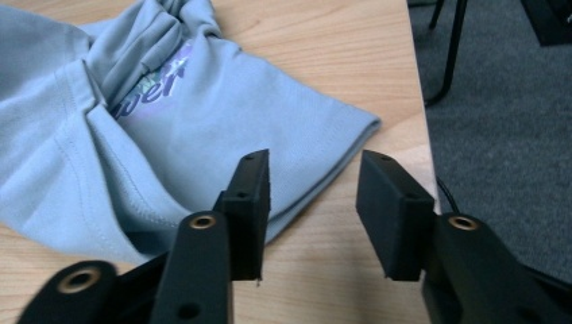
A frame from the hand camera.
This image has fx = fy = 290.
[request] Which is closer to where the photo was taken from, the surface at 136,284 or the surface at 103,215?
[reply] The surface at 136,284
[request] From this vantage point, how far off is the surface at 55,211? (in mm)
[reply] 147 mm
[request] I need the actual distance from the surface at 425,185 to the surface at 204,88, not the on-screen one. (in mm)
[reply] 149 mm
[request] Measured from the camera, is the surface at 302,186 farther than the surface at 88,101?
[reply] Nope
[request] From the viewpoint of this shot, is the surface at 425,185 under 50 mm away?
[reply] Nope
